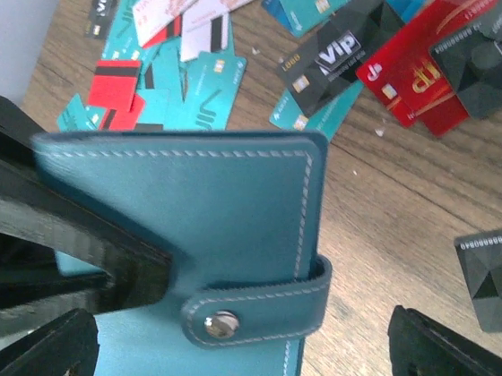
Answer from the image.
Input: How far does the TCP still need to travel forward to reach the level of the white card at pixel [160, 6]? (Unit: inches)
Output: About 13.2 inches.
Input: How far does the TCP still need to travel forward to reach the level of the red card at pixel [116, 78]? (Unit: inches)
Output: About 13.3 inches.
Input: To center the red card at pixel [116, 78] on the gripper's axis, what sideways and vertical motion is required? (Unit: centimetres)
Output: Left 14.1 centimetres / up 3.4 centimetres.
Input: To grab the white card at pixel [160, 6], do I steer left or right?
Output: Left.
